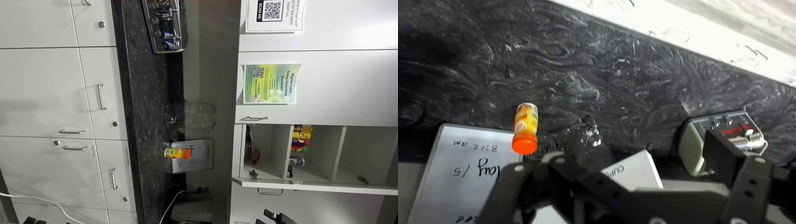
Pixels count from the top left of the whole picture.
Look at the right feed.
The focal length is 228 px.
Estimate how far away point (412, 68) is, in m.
0.604
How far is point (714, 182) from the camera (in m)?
1.331
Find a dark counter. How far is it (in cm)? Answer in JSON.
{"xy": [572, 84], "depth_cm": 75.0}
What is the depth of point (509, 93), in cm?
72.8
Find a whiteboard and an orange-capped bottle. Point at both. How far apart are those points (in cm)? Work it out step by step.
Whiteboard: at (469, 170), depth ~ 74.6 cm
Orange-capped bottle: at (526, 127), depth ~ 71.5 cm
Gap across the image ~ 24.2 cm
Depth gap = 74.6 - 71.5 = 3.1 cm
Straight-line distance = sqrt(gap across the image**2 + depth gap**2) = sqrt(24.2**2 + 3.1**2) = 24.4 cm
